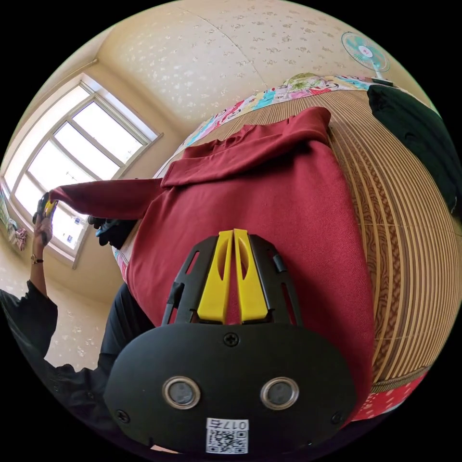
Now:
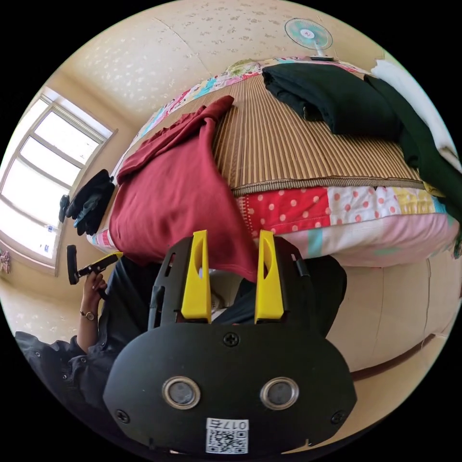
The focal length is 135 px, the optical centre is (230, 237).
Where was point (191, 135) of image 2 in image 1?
[273, 164]
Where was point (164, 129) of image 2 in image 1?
[218, 142]
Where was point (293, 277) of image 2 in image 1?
on the gripper
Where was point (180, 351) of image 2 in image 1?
on the gripper
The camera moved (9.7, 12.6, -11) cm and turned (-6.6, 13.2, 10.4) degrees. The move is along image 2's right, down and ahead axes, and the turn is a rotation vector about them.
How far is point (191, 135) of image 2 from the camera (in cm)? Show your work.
Same point in image 1: (273, 164)
Lens distortion: too large to triangulate
Depth: about 27.3 cm
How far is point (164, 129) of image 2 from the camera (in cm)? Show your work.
Same point in image 1: (218, 142)
Lens distortion: too large to triangulate
Depth: about 37.5 cm
